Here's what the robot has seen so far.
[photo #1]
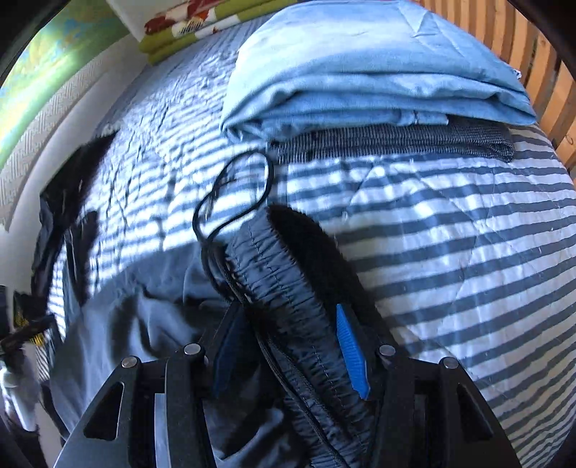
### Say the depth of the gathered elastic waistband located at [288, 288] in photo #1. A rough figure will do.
11 centimeters

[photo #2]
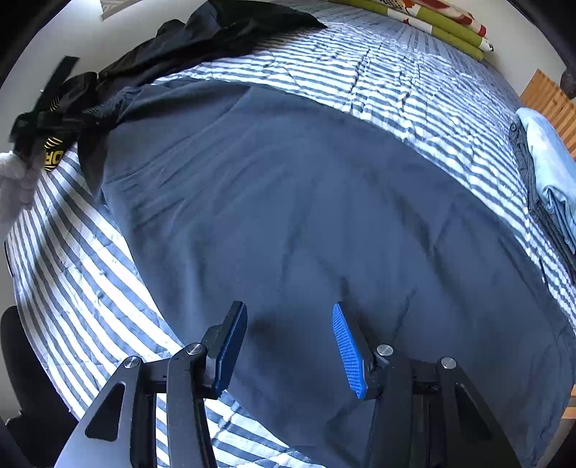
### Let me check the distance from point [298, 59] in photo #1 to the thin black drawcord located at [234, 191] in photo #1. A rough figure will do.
14 centimeters

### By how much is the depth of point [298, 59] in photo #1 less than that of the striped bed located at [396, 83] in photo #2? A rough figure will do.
11 centimeters

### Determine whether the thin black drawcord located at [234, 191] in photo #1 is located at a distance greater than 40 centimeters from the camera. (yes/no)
no

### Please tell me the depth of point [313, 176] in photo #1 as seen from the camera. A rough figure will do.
19 centimeters

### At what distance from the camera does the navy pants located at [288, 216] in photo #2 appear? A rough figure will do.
16 centimeters

